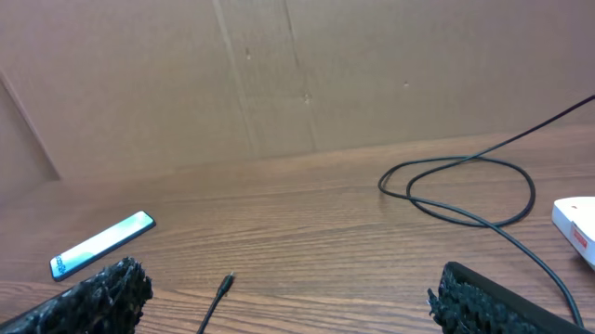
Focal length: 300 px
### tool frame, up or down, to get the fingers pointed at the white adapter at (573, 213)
Down

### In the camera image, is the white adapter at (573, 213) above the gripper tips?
Yes

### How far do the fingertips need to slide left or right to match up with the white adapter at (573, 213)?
Right 265 mm

